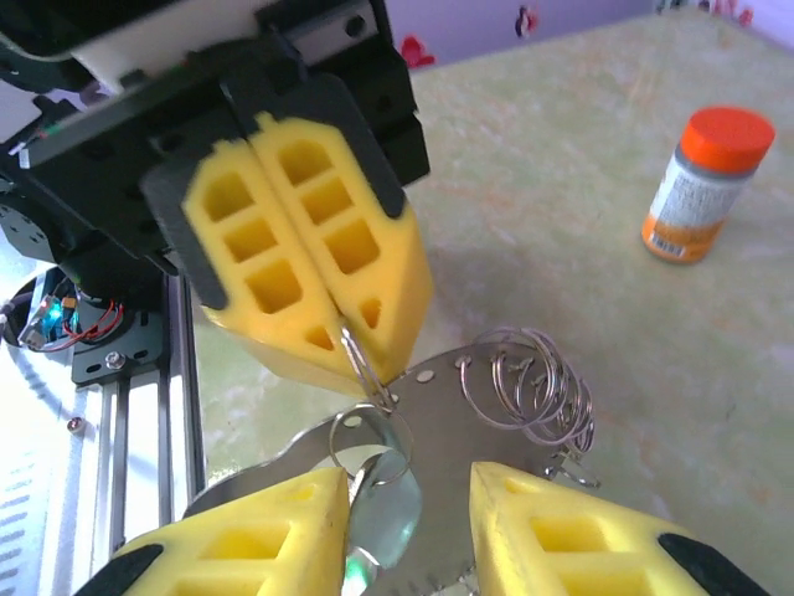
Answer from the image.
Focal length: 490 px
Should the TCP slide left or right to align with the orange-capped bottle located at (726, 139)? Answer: right
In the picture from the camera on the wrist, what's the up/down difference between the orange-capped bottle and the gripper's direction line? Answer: 1.4 in up relative to the gripper axis.
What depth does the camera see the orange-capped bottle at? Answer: That's 12.1 in.
